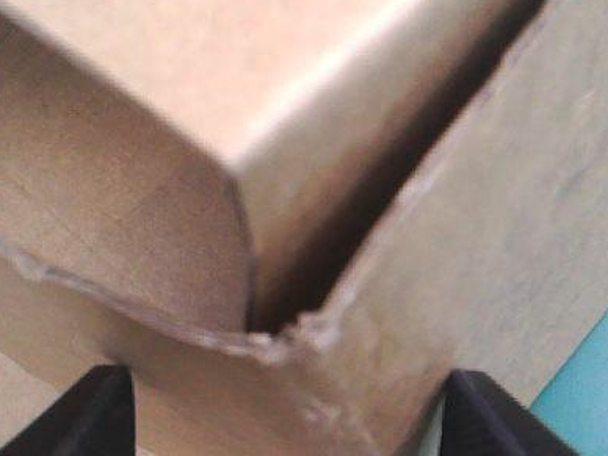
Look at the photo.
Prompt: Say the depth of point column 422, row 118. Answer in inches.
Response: Around 3.0 inches

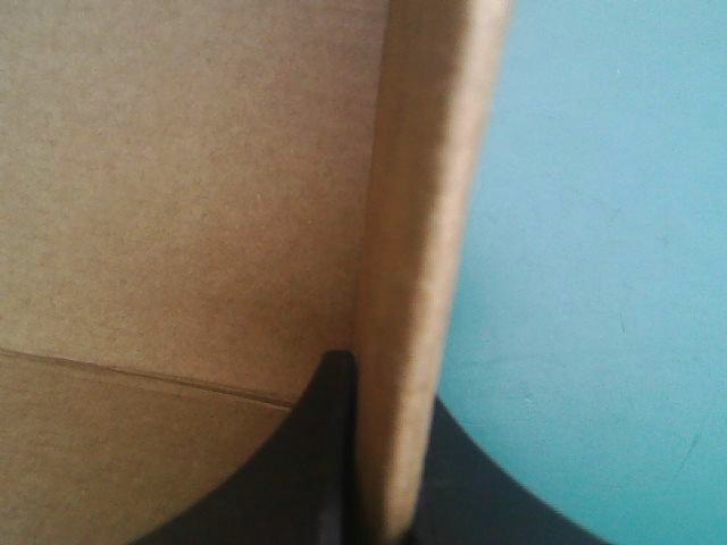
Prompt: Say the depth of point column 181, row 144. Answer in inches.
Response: Around 5.8 inches

